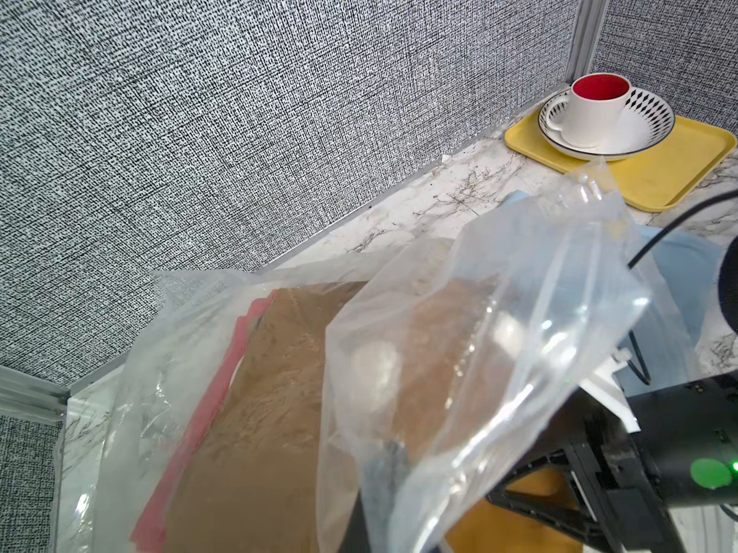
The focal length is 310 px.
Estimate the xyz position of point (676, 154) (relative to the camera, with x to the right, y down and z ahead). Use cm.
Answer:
(50.2, -18.6, 48.0)

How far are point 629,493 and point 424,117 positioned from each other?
58.6 cm

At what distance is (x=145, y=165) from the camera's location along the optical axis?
428 mm

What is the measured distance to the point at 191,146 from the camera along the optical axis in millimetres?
440

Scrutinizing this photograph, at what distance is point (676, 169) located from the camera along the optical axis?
46.6cm

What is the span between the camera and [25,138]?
14.15 inches

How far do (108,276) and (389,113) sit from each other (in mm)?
515

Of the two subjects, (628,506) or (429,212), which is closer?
(628,506)

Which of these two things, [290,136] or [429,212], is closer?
[290,136]

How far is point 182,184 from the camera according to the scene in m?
0.461

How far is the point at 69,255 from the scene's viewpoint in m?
0.443

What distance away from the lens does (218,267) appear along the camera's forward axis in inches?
21.86

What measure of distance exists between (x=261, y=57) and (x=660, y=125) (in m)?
0.629

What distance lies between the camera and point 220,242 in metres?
0.533

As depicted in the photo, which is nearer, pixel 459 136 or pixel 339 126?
pixel 339 126

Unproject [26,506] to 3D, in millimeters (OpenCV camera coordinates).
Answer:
(-466, 293, 435)

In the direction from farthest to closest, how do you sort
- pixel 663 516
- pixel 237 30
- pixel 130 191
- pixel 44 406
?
pixel 44 406 → pixel 130 191 → pixel 237 30 → pixel 663 516

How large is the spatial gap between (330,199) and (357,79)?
0.189 m

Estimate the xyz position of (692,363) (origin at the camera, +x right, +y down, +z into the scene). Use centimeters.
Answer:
(36.0, 9.0, 32.4)

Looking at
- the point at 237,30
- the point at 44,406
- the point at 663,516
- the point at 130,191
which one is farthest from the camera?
the point at 44,406

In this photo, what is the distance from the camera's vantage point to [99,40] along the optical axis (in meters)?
0.345

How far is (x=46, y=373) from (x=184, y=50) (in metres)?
0.512

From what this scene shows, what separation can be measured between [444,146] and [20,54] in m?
0.599
